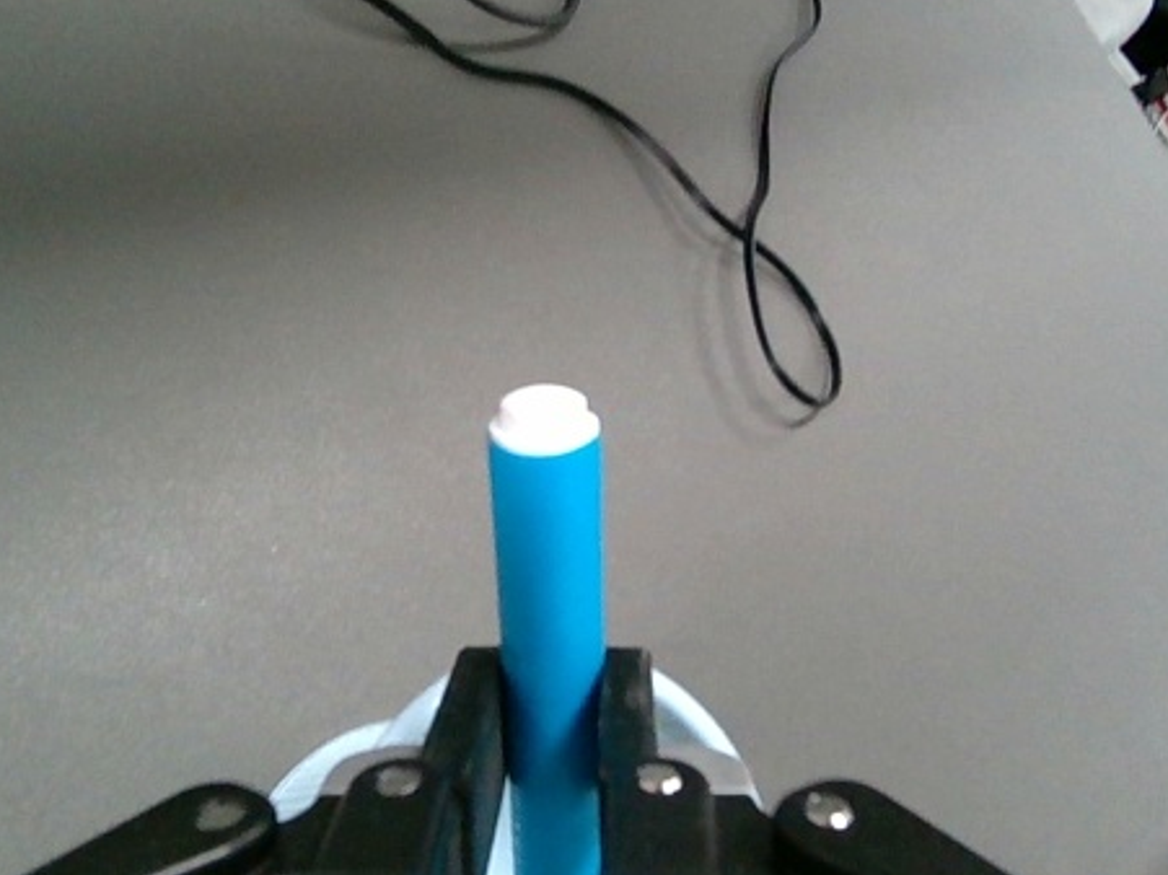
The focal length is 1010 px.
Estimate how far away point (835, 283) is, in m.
0.41
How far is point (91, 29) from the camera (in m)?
0.30
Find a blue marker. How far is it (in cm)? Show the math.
Position in the image: (547, 431)
Opposite edges: (506, 687), (599, 684)
Size in the image = √((599 − 506)² + (687 − 684)²) = 93 px
True size ≈ 1.3 cm
Distance = focal length × true size / size in the image = 1010 × 1.3 / 93 = 14.1 cm
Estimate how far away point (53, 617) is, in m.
0.24
